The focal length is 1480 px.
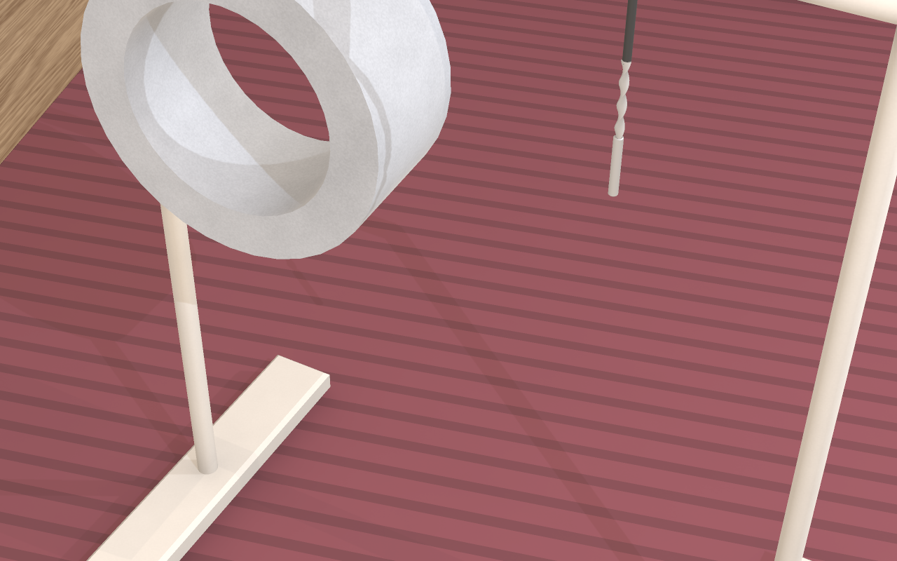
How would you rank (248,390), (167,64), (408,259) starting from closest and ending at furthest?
(167,64) < (248,390) < (408,259)

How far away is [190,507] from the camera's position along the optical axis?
2.133ft

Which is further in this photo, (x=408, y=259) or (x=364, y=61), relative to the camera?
(x=408, y=259)

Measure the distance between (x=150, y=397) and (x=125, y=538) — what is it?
0.10 metres

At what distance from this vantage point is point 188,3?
1.605ft

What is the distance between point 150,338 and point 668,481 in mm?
272

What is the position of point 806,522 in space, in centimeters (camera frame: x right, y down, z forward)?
(12.2, 8.2, 50.4)

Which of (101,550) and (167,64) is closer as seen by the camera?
(167,64)

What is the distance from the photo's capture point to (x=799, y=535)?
0.51 m

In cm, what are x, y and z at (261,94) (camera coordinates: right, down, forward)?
(-11.8, -11.8, 93.7)

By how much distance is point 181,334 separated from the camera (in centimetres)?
61.3

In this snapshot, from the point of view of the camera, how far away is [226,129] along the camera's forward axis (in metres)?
0.51

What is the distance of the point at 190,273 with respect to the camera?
0.59m

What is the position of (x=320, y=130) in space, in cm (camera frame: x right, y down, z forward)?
(-7.8, -9.1, 90.6)

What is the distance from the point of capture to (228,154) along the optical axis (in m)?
0.50

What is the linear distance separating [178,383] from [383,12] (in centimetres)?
33.8

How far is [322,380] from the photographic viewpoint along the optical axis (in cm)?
71.6

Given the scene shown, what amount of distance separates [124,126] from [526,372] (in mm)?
309

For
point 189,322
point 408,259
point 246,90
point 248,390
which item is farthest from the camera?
point 246,90

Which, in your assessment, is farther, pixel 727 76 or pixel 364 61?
pixel 727 76

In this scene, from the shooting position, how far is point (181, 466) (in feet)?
2.19

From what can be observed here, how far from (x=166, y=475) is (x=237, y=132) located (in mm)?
215

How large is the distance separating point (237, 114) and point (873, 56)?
59.2 centimetres
